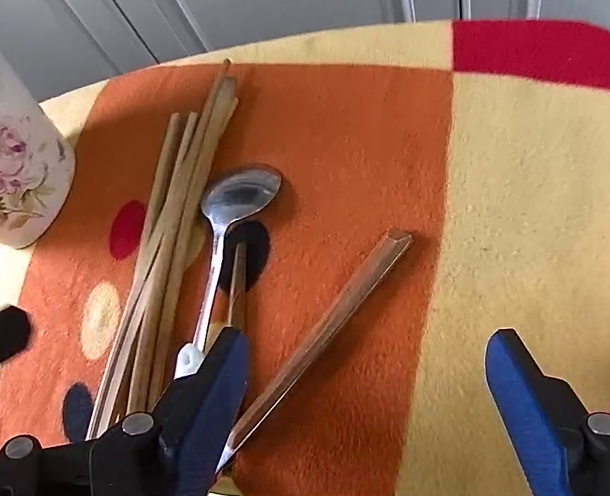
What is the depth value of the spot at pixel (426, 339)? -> 0.164 m
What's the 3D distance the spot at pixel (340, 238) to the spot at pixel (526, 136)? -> 0.100 m
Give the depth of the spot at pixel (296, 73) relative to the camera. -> 0.239 m
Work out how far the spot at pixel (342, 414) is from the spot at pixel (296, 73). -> 0.184 m
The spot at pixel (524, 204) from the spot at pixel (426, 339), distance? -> 0.072 m
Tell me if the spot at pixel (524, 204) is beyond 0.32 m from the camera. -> Nope
